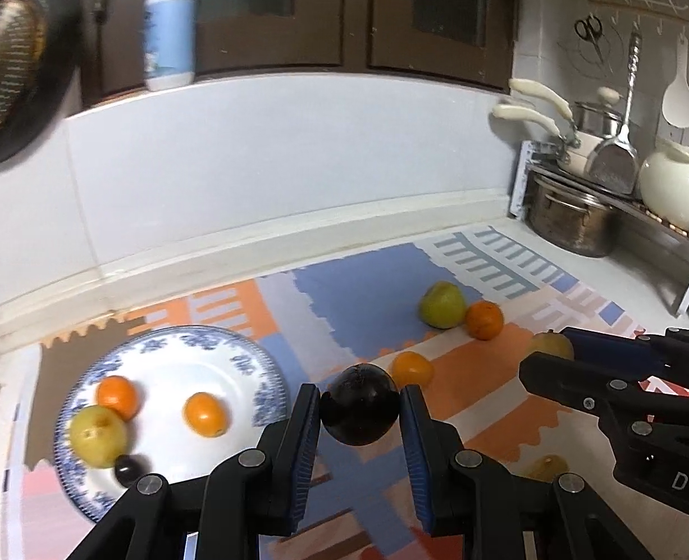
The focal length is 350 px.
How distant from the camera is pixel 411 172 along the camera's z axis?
507 mm

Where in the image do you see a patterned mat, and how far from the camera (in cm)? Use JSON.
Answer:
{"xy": [481, 413], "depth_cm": 25.0}

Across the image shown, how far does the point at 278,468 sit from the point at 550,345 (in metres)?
0.13

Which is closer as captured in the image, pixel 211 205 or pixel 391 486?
pixel 391 486

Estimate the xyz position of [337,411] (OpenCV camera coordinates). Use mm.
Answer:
(-3, 42, 105)

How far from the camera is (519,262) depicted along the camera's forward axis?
1.556ft

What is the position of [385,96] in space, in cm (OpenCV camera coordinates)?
(5.3, -25.1, 42.2)

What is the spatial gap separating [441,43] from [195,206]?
47.7 centimetres

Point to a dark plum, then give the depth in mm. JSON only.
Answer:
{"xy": [359, 413], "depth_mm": 103}

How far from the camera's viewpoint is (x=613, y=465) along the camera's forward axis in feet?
0.61

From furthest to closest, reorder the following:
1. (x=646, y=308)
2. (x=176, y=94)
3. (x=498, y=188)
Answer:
(x=498, y=188), (x=646, y=308), (x=176, y=94)

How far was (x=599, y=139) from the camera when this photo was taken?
1.411 feet

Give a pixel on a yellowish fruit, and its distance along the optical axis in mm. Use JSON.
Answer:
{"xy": [547, 343], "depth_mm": 136}

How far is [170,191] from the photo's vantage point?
0.35m

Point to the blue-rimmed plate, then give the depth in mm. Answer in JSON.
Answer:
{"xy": [245, 351], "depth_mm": 298}

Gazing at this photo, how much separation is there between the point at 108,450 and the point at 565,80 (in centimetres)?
90.4

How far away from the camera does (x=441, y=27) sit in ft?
1.51

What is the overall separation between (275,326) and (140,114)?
0.28m

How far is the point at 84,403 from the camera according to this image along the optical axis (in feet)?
0.77

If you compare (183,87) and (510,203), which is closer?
(183,87)

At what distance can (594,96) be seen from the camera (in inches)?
19.02
